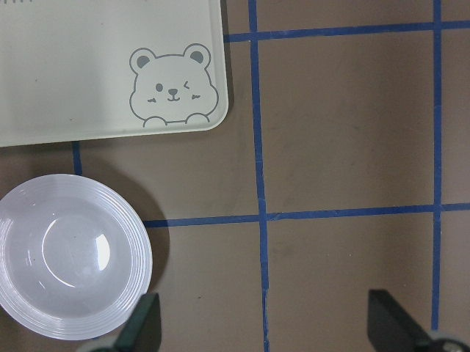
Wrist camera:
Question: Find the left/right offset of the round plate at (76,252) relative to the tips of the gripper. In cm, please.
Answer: 23.4 left

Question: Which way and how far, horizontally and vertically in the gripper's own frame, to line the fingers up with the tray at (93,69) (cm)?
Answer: 19.8 left and 16.4 up

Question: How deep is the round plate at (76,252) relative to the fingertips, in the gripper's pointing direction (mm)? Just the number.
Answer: 303

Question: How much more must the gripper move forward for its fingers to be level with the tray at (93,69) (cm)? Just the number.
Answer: 30.2

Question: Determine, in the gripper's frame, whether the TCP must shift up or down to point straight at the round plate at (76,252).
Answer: down

